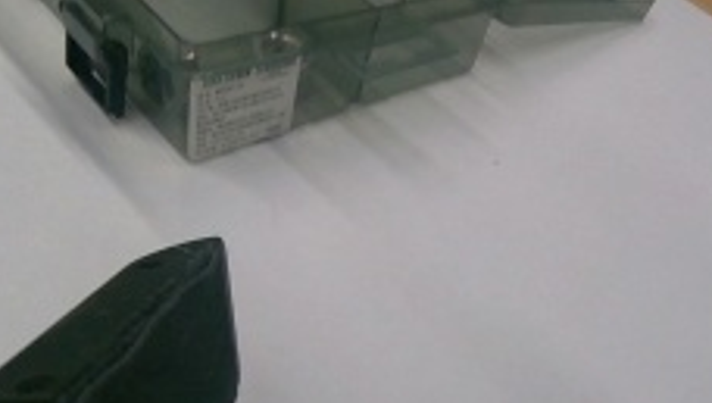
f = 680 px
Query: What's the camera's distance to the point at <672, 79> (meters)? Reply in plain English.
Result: The camera is separated from the point at <672, 79> by 0.315 m.
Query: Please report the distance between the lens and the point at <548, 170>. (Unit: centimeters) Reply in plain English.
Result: From the lens, the point at <548, 170> is about 24.3 cm away.
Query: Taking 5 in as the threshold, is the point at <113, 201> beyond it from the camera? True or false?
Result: true
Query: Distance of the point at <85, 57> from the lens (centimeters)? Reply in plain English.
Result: Seen from the camera, the point at <85, 57> lies at a depth of 21.4 cm.
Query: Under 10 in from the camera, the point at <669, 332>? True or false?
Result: true
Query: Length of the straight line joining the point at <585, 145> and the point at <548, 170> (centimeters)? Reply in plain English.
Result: Measured in 3D, the distance from the point at <585, 145> to the point at <548, 170> is 2.8 cm.
